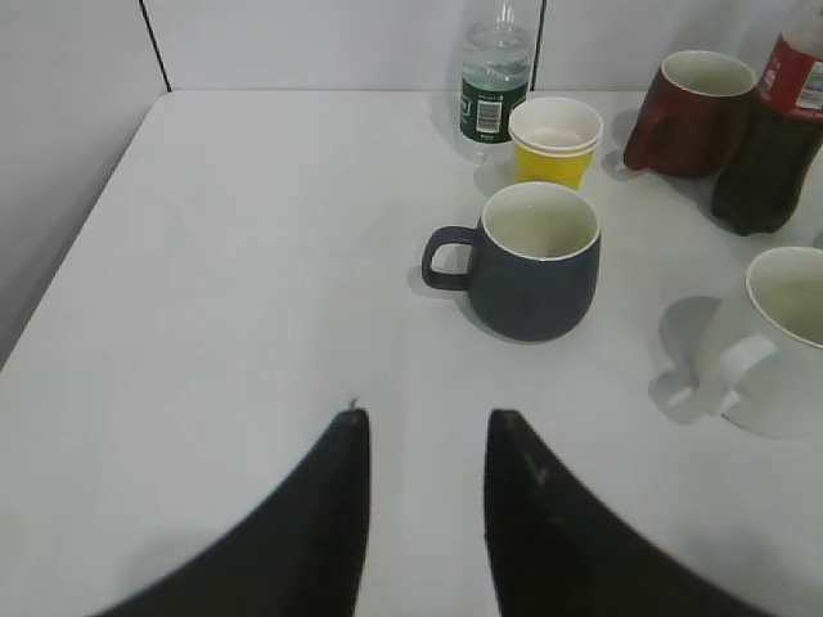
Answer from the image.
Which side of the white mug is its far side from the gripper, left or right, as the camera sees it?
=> right
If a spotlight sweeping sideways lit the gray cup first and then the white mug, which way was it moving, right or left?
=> right
